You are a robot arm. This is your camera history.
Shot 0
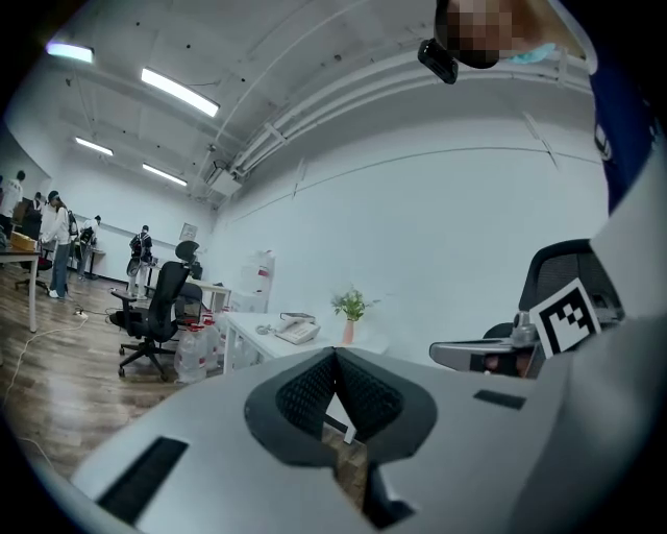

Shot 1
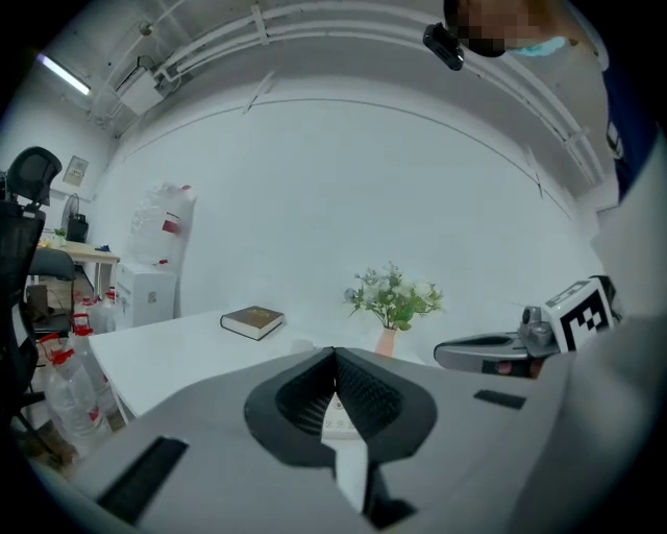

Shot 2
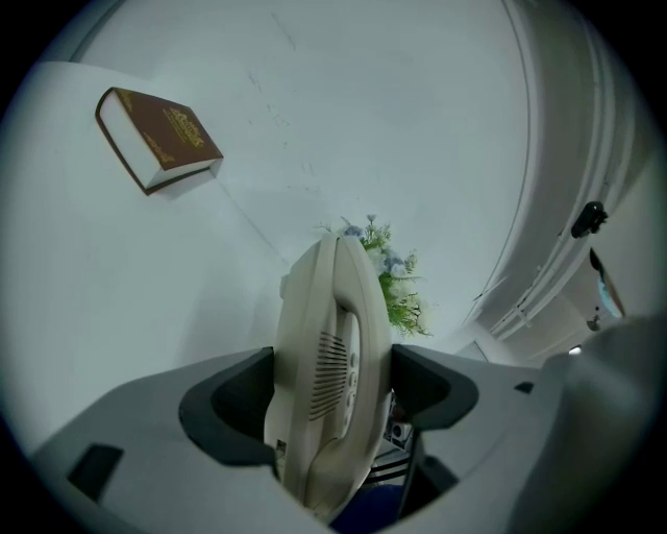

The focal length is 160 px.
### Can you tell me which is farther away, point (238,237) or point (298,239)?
point (298,239)

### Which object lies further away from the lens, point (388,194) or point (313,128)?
Point (388,194) is deeper.

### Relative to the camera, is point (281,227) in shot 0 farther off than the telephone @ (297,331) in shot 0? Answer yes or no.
Yes

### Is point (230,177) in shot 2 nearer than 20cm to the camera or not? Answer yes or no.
No

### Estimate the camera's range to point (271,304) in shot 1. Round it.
It's roughly 69cm from the lens.

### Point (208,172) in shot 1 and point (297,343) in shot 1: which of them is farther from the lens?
My answer is point (208,172) in shot 1.

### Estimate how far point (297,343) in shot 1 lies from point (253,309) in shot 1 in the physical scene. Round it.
40cm or so.

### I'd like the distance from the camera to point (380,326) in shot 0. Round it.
About 91cm.

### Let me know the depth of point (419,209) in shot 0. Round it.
It's about 91cm away.

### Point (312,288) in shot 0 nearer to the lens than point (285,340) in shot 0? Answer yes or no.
No

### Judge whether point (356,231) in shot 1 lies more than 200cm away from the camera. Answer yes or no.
No

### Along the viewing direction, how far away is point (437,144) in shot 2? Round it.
35cm.

